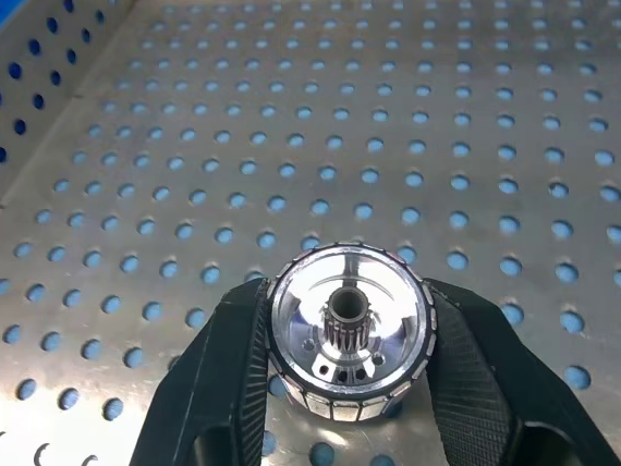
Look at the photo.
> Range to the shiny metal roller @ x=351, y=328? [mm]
around 85 millimetres
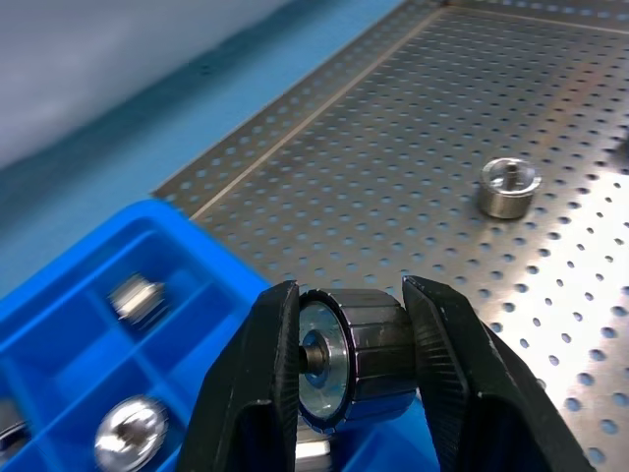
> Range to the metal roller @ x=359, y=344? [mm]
around 85 millimetres
